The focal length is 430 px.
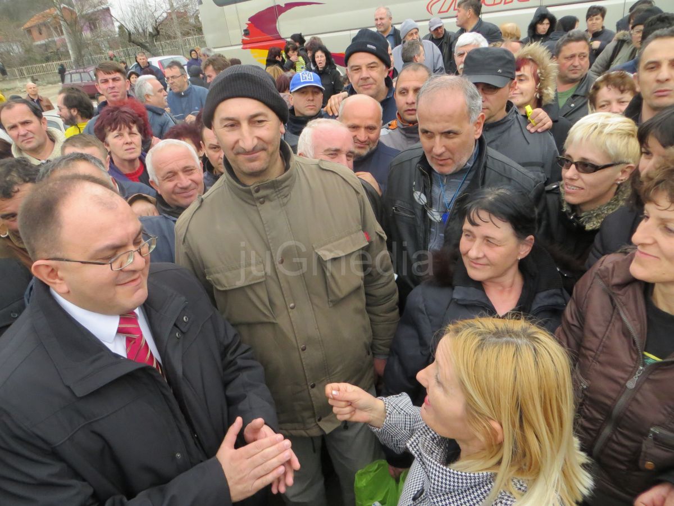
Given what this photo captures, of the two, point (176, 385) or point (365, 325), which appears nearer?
point (176, 385)

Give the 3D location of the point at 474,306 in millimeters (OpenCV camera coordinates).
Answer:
(665, 256, 2084)

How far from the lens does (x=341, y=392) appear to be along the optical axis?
1.84 m

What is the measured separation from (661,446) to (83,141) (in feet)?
13.0

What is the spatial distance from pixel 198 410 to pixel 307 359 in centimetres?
64

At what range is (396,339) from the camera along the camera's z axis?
2299mm

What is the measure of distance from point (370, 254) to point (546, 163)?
1679mm

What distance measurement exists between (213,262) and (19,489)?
1.10 meters

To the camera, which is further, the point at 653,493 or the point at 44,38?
the point at 44,38

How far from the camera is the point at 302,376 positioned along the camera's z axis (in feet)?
7.33

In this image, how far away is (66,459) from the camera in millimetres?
1389

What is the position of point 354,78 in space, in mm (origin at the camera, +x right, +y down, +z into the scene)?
(185, -1819, 4523)

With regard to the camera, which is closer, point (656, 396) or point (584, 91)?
point (656, 396)

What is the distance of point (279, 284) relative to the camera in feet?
6.98

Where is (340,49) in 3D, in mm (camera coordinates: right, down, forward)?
(87, -5763, 12234)

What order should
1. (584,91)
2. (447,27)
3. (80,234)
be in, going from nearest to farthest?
(80,234) → (584,91) → (447,27)

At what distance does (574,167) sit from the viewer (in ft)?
8.13

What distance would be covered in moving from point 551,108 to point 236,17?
12.9m

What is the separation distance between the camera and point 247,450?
64.1 inches

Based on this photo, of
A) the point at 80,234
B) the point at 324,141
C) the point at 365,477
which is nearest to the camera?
the point at 80,234

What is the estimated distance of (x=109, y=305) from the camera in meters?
1.53

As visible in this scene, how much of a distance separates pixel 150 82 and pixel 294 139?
3912 mm

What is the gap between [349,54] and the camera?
177 inches
